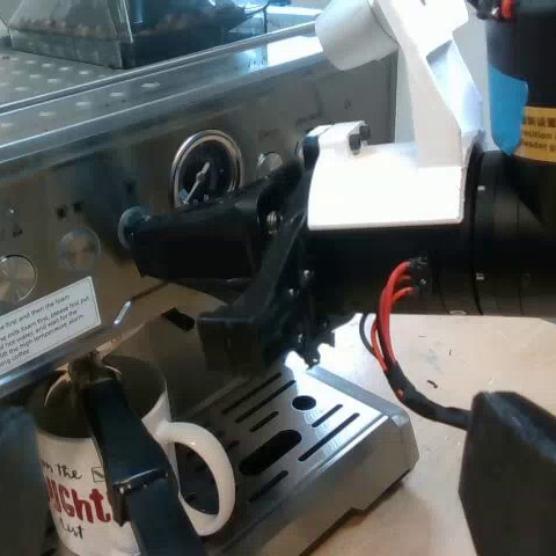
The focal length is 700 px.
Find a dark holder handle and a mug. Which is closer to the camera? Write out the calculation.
Dark holder handle: pixel (124, 463), depth ≈ 28.4 cm
Mug: pixel (67, 474), depth ≈ 38.6 cm
Compare the depths: 28.4 < 38.6
Closer: dark holder handle
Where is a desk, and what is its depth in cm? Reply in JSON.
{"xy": [514, 359], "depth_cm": 65.7}
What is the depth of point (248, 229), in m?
0.255
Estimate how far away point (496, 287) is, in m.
0.222
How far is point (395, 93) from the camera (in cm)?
40.6
